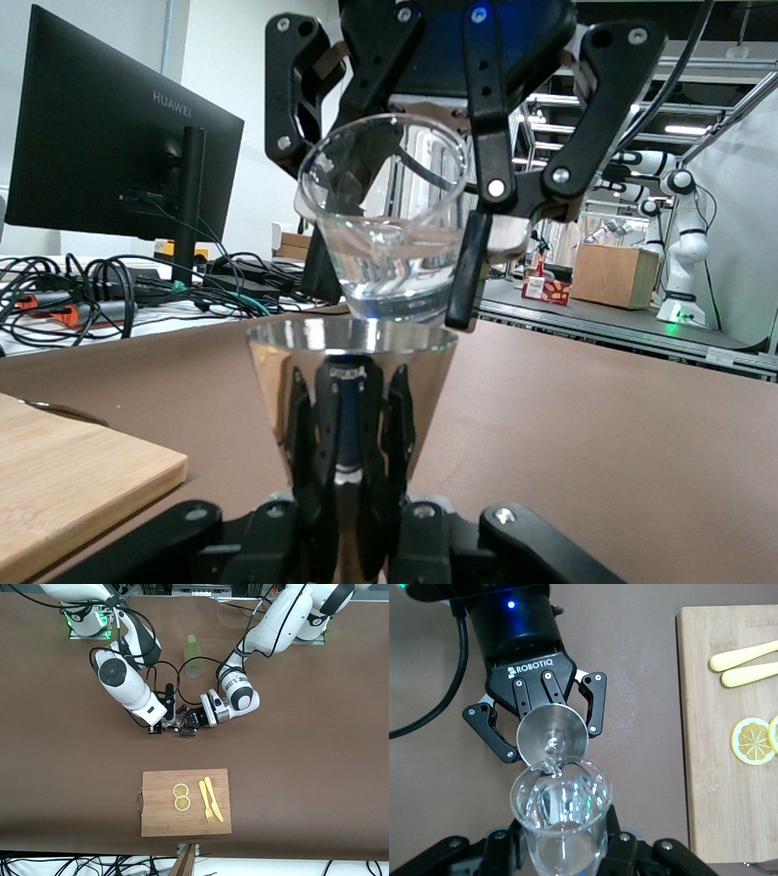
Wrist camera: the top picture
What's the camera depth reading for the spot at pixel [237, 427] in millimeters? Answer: Approximately 398 millimetres.
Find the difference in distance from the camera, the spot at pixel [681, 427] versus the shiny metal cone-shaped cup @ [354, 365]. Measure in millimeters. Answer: 502 millimetres farther.
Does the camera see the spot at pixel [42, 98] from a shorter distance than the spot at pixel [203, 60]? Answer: yes
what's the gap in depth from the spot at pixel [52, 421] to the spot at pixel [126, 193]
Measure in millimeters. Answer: Depth difference is 550 millimetres.
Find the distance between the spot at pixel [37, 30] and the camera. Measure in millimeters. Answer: 675 millimetres from the camera.
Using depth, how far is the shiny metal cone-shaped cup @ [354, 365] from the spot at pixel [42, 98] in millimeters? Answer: approx 849 millimetres
